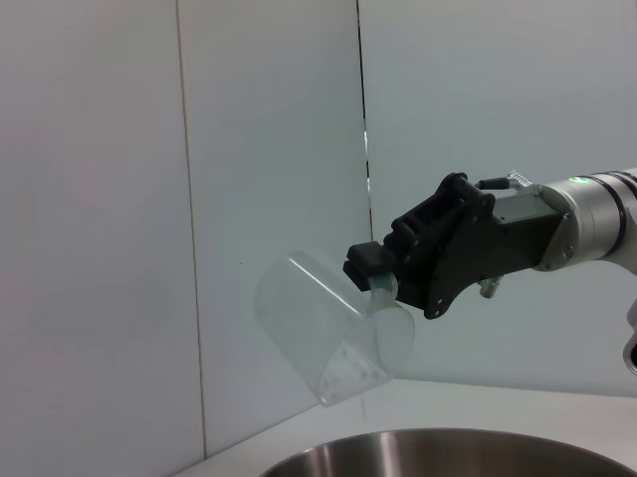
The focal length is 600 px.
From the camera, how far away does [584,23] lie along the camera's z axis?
794 mm

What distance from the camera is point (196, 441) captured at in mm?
649

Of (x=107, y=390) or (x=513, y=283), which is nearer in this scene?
(x=107, y=390)

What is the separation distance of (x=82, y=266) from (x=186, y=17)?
30.2 cm

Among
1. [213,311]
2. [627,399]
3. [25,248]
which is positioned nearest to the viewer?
[25,248]

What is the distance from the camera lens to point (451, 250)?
0.398 m

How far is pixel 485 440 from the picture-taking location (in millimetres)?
398

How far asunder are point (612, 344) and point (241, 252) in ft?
1.612

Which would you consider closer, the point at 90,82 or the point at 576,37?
the point at 90,82

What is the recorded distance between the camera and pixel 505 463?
1.274ft

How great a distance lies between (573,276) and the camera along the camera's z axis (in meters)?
0.812

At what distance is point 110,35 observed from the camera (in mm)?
583

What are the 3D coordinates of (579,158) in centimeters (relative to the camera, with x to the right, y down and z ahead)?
(35.1, -10.9, 80.2)

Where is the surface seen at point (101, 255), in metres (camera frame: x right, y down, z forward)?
(-0.194, 0.014, 0.562)

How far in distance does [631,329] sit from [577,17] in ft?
1.345

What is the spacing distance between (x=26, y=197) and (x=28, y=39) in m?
0.134

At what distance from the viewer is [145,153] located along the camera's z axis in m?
0.609

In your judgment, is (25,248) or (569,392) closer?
(25,248)

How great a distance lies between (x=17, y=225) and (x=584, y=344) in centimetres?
69.1

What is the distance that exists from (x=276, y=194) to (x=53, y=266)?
32.3cm

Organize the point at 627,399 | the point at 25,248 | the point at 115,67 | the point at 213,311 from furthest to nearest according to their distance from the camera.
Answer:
the point at 627,399, the point at 213,311, the point at 115,67, the point at 25,248

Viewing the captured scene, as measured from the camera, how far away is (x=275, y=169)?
2.563ft

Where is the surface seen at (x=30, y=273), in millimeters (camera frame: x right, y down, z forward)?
(-232, 27, 505)
